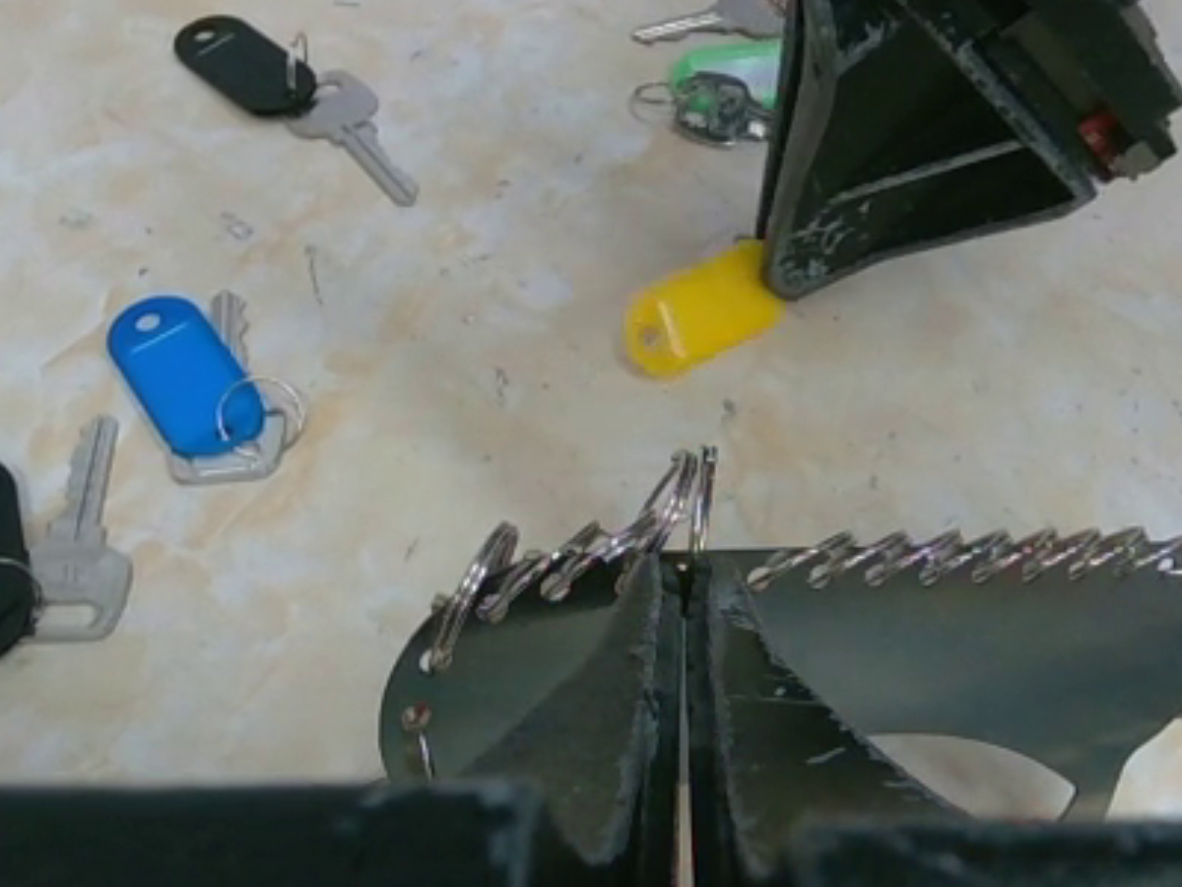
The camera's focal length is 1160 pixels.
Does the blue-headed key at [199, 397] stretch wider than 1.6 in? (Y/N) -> N
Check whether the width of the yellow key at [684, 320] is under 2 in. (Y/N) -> Y
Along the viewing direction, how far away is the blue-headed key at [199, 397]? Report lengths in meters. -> 0.253 m
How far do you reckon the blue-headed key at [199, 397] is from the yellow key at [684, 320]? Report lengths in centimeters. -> 11.0 cm
